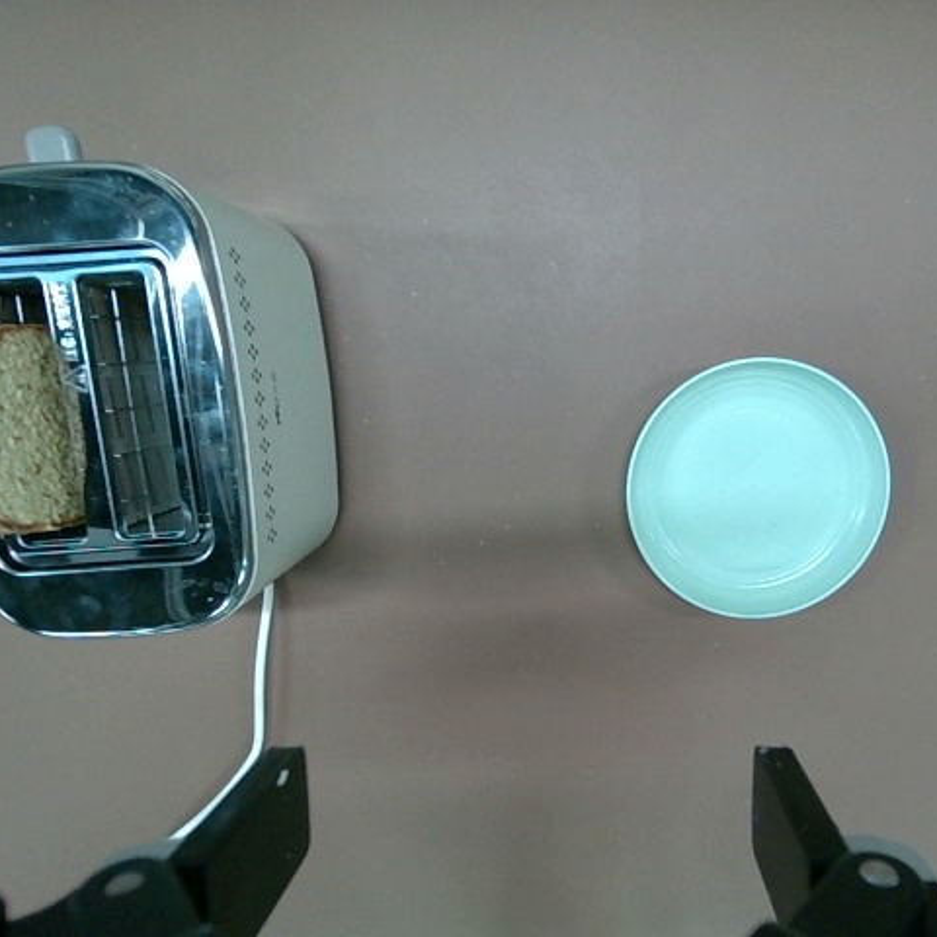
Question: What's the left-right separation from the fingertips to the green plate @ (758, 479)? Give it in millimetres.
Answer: Right by 146 mm.

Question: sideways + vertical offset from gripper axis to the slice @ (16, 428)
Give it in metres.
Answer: Left by 0.277 m and up by 0.068 m.

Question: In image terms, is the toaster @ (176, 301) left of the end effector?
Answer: Yes.

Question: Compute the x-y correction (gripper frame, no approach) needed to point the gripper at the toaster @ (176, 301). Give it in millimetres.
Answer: Left by 196 mm and up by 132 mm.

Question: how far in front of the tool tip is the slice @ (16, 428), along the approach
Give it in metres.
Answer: 0.223 m.

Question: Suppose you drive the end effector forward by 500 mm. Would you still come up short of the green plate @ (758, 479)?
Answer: No.

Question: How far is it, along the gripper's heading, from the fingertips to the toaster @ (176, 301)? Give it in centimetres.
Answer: 23.1 cm.

